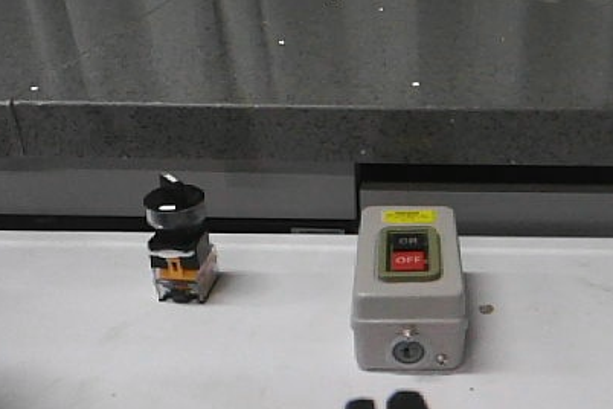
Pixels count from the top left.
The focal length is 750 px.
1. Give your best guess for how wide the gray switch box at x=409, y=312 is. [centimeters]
Approximately 5.5cm
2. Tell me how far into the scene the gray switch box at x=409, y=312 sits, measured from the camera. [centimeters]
Approximately 37.3cm
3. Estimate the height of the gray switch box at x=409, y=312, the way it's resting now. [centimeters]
Approximately 5.2cm
